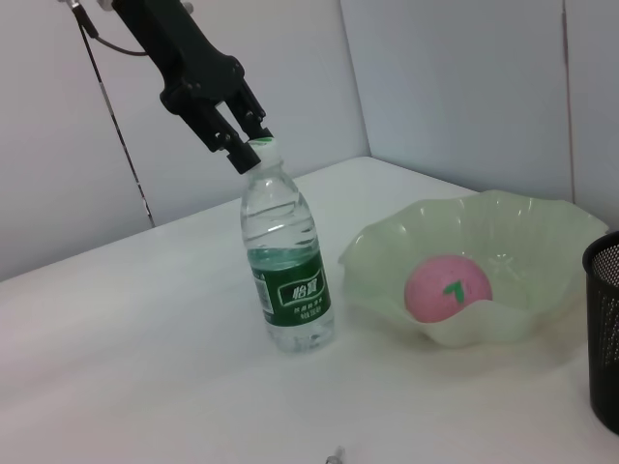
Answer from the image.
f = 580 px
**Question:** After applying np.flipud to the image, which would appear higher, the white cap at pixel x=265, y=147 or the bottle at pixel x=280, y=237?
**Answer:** the bottle

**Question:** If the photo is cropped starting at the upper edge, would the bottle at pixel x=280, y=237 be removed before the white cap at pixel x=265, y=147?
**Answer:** no

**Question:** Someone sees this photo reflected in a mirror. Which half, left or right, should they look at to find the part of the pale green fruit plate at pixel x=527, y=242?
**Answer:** left

